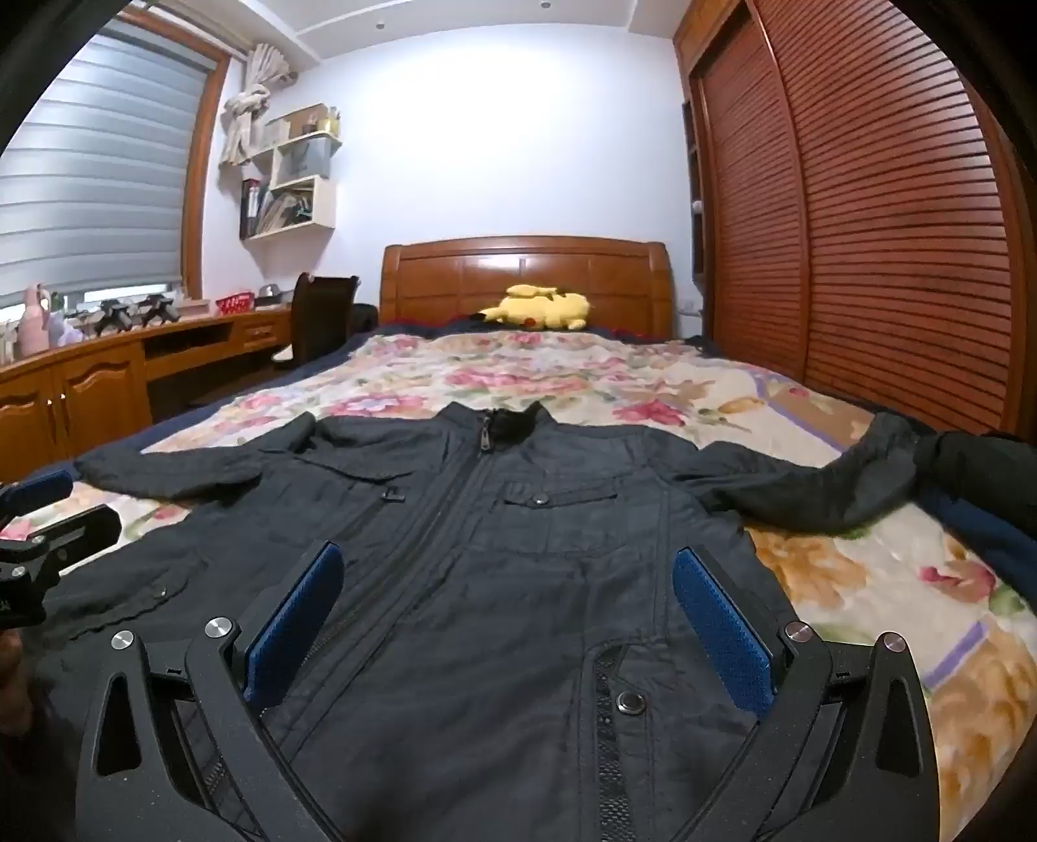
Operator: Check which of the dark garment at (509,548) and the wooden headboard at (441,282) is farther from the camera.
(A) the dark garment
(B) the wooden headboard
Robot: B
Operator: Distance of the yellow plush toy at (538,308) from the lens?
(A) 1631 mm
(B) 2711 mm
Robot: A
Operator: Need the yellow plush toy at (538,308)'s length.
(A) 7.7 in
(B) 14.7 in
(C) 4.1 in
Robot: B
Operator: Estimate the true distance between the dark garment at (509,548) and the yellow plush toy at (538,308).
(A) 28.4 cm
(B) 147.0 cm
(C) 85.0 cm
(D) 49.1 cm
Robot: B
